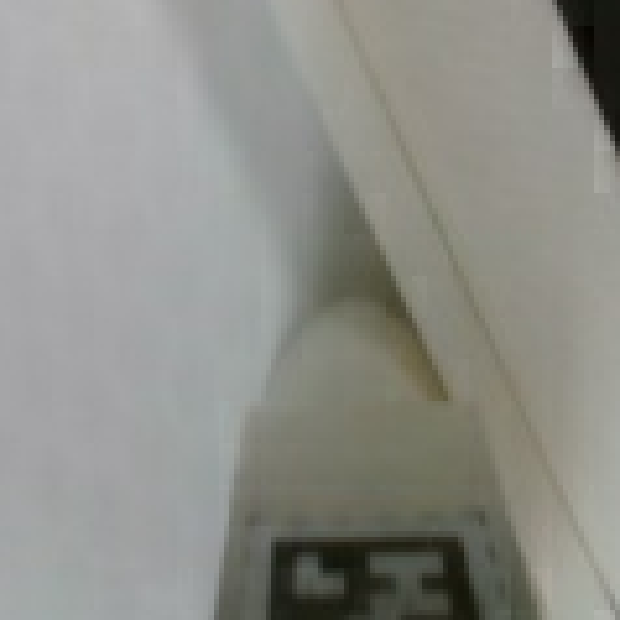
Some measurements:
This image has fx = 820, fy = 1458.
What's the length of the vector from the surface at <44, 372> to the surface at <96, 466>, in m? 0.012 m or so.
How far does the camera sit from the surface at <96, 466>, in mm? 137 mm from the camera.
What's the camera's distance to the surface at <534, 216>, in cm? Maybe 10.4 cm.
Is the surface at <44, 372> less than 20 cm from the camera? Yes.
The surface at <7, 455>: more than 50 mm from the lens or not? Yes.
